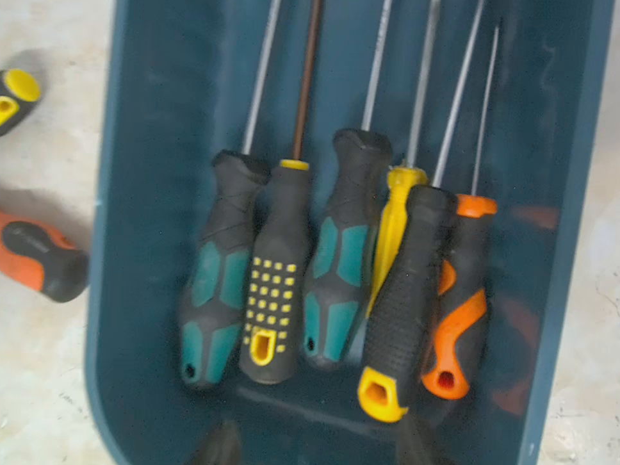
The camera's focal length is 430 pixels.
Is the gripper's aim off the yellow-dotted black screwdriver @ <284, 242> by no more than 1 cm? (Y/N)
N

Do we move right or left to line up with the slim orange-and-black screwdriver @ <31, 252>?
Looks like left.

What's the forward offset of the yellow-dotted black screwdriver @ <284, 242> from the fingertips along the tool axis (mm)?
98 mm in the pointing direction.

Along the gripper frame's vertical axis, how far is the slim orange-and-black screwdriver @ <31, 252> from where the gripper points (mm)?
The gripper should go 42 mm down.

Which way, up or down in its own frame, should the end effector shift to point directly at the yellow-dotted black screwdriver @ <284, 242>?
The gripper should go down.

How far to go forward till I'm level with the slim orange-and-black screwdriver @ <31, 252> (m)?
It's 0.119 m.

